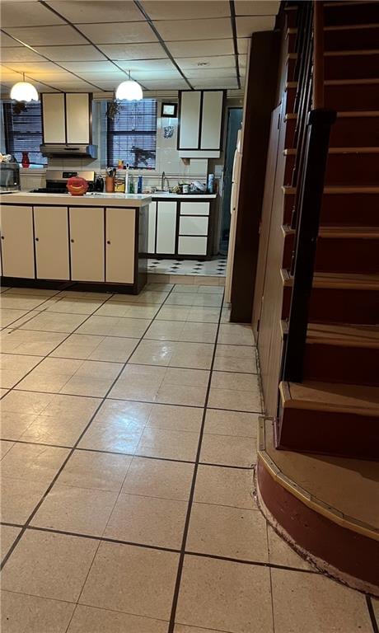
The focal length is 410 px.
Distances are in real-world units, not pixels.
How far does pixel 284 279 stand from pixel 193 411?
0.93 m

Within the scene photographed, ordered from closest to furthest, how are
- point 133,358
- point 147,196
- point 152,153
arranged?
point 133,358
point 147,196
point 152,153

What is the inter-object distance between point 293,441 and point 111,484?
2.51 ft

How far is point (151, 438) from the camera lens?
6.67ft

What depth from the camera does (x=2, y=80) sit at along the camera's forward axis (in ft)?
19.2

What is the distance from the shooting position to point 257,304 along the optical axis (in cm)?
323

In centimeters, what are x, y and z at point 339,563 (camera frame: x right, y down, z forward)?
(48, 79, 134)

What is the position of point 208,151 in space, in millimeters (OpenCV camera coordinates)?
(279, -2484, 6238)

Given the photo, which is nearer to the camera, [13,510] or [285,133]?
[13,510]

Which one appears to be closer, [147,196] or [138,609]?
[138,609]

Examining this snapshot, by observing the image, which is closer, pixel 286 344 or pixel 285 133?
pixel 286 344

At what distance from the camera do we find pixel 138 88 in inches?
183

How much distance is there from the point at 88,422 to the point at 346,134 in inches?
86.2

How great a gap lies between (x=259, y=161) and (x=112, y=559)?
3045 millimetres

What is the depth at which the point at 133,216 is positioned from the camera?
435 cm

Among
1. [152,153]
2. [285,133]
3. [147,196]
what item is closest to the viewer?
[285,133]

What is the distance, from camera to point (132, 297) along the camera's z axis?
14.9ft

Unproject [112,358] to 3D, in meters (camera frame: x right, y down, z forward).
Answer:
(-0.55, 0.29, 2.94)

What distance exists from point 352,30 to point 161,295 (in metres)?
2.86

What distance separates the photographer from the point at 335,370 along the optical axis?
178cm

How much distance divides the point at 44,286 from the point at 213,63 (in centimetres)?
313

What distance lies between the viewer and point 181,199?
6062 mm

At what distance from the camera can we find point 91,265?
4.56m
